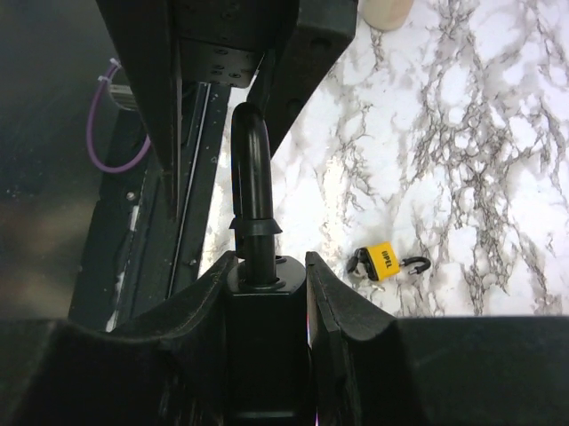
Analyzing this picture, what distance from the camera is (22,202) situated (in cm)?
49.4

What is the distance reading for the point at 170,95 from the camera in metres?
0.134

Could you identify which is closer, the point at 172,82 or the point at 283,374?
the point at 283,374

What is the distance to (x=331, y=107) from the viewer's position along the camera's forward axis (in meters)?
0.538

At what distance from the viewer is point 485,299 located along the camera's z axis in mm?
469

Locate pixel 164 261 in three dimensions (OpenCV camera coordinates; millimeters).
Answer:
(-169, 64, 478)

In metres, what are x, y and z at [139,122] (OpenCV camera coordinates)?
(-0.224, -0.139, 0.526)

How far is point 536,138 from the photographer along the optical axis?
0.529 metres

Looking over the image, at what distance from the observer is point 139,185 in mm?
501

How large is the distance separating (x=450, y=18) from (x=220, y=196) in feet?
1.606

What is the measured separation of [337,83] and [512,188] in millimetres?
306

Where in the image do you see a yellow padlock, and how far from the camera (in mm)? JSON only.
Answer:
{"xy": [381, 260], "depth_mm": 451}

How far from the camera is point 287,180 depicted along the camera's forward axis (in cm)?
50.8

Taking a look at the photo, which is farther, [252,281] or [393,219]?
[393,219]

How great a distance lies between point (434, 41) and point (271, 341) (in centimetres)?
62.4

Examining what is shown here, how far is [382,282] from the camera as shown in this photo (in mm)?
473

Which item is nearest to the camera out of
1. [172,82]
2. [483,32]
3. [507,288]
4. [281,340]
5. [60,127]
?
[281,340]

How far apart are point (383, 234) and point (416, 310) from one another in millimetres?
109
